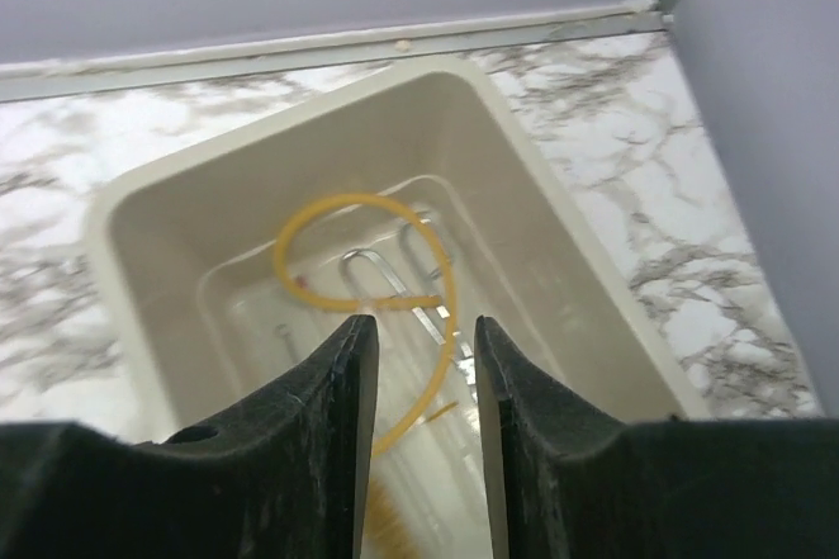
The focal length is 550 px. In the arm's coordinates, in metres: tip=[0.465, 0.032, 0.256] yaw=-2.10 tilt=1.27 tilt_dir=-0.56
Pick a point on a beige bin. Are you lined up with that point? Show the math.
Beige bin: pixel (412, 137)
Spot straight below the gripper: (411, 420)
Error right in the image ≈ -0.003 m
Error up in the image ≈ 0.159 m
Image right, in the arm's axes = (cos(yaw), sin(yaw)) = (cos(-2.10), sin(-2.10)) = (-0.505, -0.863)
Image up, in the arm's axes = (-sin(yaw), cos(yaw)) = (0.863, -0.505)
Move = error right × image right + error up × image up = -0.003 × (-0.505, -0.863) + 0.159 × (0.863, -0.505) = (0.139, -0.078) m
Target = tip + move = (0.465, 0.032) + (0.139, -0.078) = (0.604, -0.046) m
Distance to move = √(0.139² + (-0.078)²) = 0.159 m
Lined up (within 0.02 m)? 0.159 ≥ 0.02, so no
